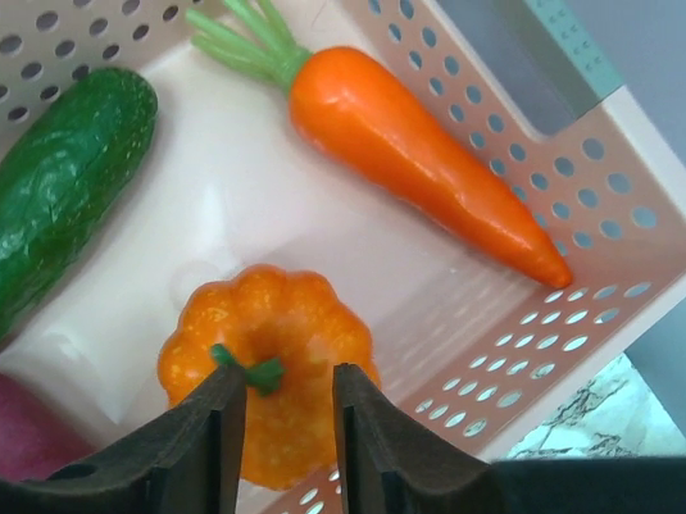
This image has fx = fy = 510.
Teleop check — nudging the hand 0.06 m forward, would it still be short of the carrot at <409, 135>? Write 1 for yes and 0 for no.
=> 1
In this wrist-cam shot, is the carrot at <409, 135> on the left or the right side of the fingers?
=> right
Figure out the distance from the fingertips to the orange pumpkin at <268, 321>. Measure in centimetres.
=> roughly 2.1 cm
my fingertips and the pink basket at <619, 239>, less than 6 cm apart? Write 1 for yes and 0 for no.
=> 0
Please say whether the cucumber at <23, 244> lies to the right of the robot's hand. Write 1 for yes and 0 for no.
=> 0
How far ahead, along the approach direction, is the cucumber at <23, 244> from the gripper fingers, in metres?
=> roughly 0.050 m
